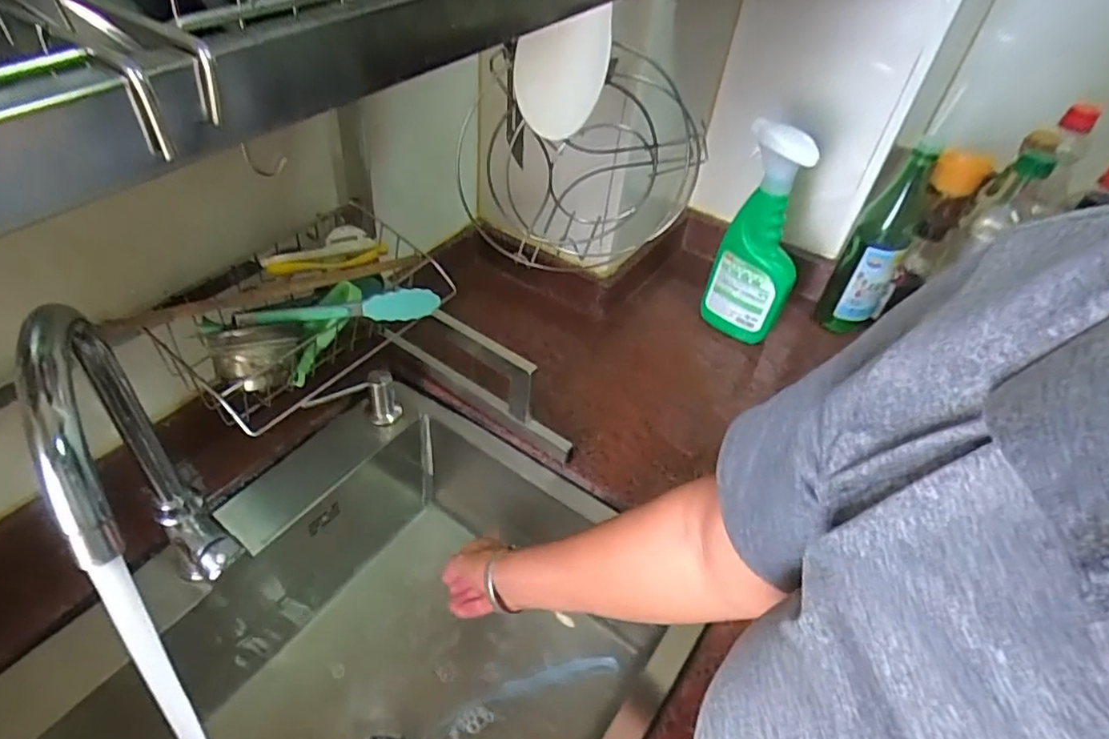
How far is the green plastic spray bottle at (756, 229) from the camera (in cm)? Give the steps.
Opposite edges: (796, 127), (734, 338)
Physical size ≈ 26.7 cm
Size in pixels = sqrt((796 - 734)^2 + (338 - 127)^2) = 220 px
Focal length ≈ 630 px
Depth = focal length * physical size / size in pixels = 630 * 26.7 / 220 = 76.5 cm
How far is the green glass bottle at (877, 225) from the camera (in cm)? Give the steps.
Opposite edges: (928, 140), (837, 334)
Physical size ≈ 26.2 cm
Size in pixels = sqrt((928 - 837)^2 + (334 - 140)^2) = 214 px
Depth = focal length * physical size / size in pixels = 630 * 26.2 / 214 = 77.1 cm
